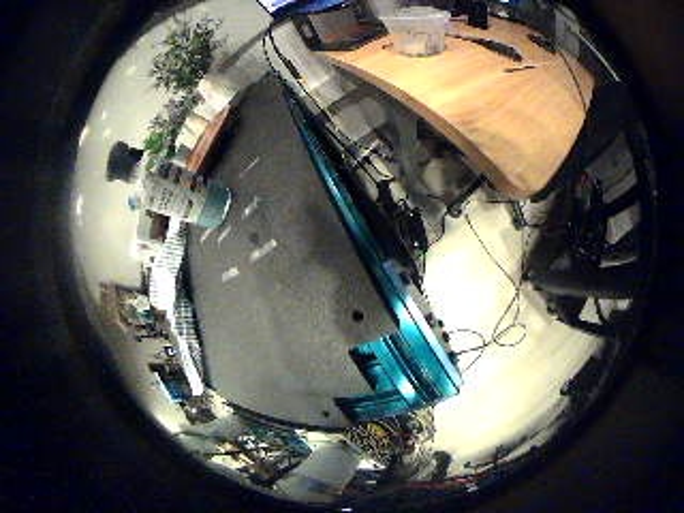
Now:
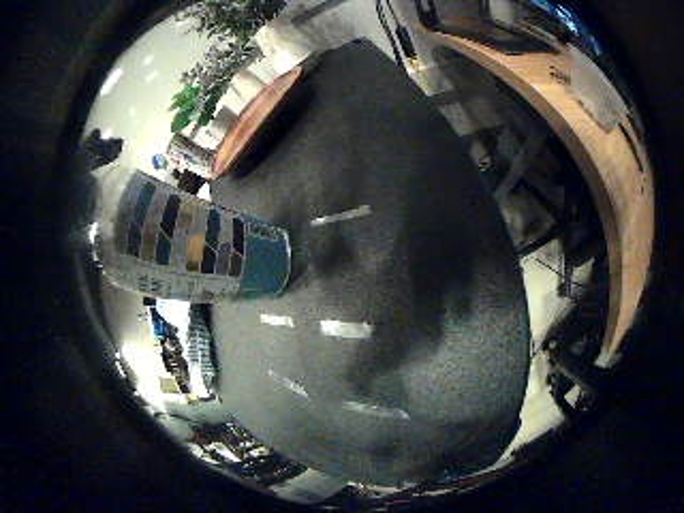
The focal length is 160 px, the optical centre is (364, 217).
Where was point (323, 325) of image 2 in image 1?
[243, 214]
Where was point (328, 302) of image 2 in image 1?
[244, 202]
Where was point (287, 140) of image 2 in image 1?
[227, 149]
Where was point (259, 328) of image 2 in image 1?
[217, 249]
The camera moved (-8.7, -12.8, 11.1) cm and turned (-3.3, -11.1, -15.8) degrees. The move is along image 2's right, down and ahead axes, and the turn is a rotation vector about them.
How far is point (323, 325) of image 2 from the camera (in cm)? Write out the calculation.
Match in image 1: (243, 214)
Lens distortion: too large to triangulate
Depth ≈ 9.5 cm
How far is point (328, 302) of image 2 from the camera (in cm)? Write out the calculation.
Match in image 1: (244, 202)
Lens distortion: too large to triangulate
Depth ≈ 9.9 cm
